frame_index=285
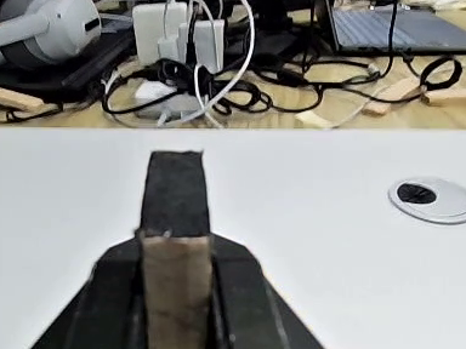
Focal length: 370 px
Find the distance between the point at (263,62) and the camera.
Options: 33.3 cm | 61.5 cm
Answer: 61.5 cm
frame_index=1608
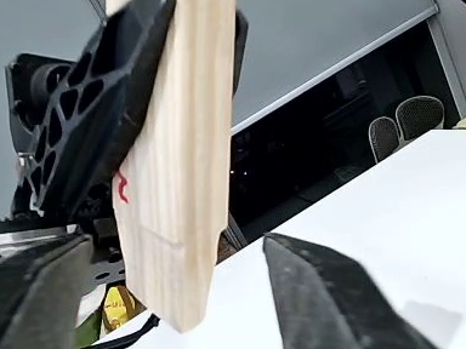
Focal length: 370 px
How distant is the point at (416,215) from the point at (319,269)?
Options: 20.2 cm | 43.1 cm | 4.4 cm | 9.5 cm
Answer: 43.1 cm
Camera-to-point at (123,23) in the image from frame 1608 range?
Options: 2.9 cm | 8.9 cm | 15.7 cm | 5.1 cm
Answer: 8.9 cm
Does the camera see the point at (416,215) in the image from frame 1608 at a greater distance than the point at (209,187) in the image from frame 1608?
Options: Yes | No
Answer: Yes
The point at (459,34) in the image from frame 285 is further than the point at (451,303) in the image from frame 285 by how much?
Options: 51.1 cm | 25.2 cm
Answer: 51.1 cm
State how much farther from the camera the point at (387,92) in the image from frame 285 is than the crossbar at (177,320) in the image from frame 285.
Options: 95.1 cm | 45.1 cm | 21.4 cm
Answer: 45.1 cm
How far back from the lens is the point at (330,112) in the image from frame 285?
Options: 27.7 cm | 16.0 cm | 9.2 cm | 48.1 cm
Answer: 48.1 cm
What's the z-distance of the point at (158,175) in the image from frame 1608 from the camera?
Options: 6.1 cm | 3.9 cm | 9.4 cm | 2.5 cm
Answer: 9.4 cm
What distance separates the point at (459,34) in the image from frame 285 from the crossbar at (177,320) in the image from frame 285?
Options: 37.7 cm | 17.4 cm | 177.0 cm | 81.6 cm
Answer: 81.6 cm
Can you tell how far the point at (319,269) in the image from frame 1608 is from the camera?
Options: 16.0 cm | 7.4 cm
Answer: 7.4 cm
